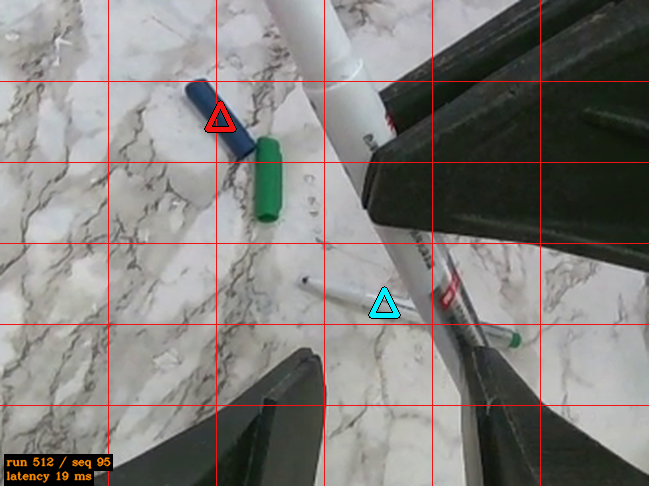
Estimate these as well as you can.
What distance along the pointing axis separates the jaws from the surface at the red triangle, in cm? 19.7 centimeters
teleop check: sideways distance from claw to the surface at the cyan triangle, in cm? 1.2 centimeters to the left
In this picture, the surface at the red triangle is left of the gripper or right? Left
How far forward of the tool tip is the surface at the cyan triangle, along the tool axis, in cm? 13.8 centimeters
